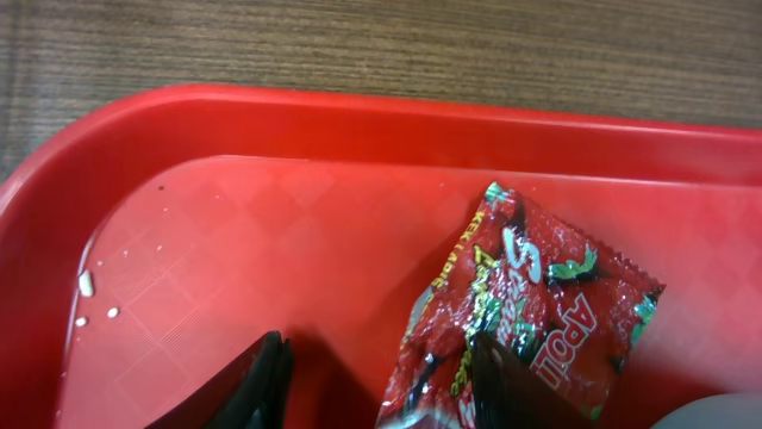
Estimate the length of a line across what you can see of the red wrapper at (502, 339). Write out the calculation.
Actual span ≈ 5.3 cm
Opposite edges: (423, 295), (606, 397)
Span in pixels = √((606 − 423)² + (397 − 295)²) = 210 px
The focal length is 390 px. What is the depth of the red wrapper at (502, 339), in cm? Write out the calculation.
Distance from the camera = focal length × actual span / span in pixels = 390 × 5.3 / 210 = 9.8 cm
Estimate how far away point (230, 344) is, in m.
0.103
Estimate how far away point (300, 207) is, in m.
0.113
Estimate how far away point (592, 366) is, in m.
0.097
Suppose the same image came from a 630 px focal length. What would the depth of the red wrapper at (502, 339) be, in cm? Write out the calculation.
Distance from the camera = focal length × actual span / span in pixels = 630 × 5.3 / 210 = 15.9 cm
